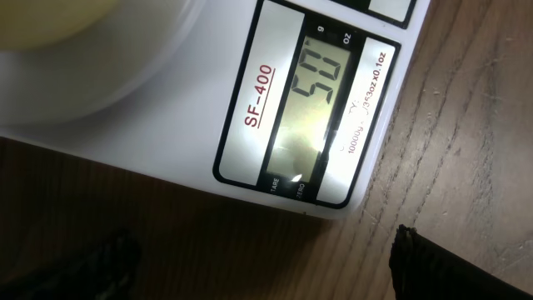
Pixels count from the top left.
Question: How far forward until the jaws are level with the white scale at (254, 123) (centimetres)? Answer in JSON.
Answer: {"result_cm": 2.3}

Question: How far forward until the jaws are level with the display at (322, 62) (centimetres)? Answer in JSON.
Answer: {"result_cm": 3.3}

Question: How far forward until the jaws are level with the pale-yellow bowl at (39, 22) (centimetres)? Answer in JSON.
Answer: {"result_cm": 1.1}

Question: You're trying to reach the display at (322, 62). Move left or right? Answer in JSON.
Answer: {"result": "right"}

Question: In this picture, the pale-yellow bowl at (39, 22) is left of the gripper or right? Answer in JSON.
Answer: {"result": "left"}

